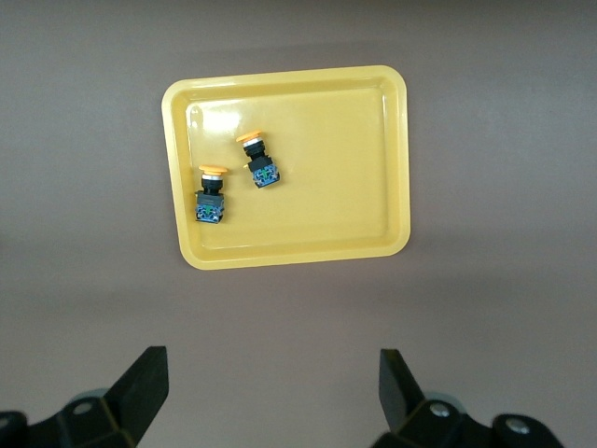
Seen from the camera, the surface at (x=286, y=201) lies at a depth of 0.540 m.
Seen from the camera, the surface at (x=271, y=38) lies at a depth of 0.503 m.
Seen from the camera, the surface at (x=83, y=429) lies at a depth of 0.097 m.
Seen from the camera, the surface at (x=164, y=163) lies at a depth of 0.528 m.
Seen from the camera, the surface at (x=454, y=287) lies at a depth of 0.562 m.
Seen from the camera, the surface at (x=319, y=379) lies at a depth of 0.581 m.
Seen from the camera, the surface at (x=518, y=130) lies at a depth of 0.526 m.
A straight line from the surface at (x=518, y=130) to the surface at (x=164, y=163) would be 0.522 m long.
